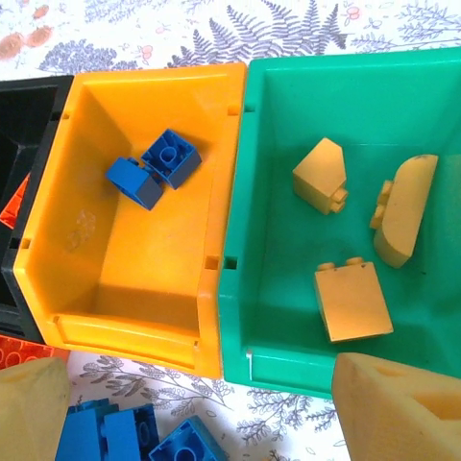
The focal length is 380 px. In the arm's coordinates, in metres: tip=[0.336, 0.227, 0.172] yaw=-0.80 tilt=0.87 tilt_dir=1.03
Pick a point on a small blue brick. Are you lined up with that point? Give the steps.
Small blue brick: at (130, 429)
Spot straight below the gripper: (263, 377)
Gap right in the image ≈ -0.080 m
Gap up in the image ≈ -0.027 m
Image right, in the arm's axes = (cos(yaw), sin(yaw)) = (cos(-0.80), sin(-0.80)) = (0.697, -0.717)
Image up, in the arm's axes = (-sin(yaw), cos(yaw)) = (0.717, 0.697)
Move = gap right * image right + gap up * image up = -0.080 * (0.697, -0.717) + (-0.027) * (0.717, 0.697) = (-0.075, 0.039) m
Goal = tip + move = (0.336, 0.227) + (-0.075, 0.039) = (0.261, 0.266) m
Distance to move = sqrt((-0.075)^2 + 0.039^2) = 0.085 m
Lined up (within 0.02 m)? 0.085 >= 0.02, so no
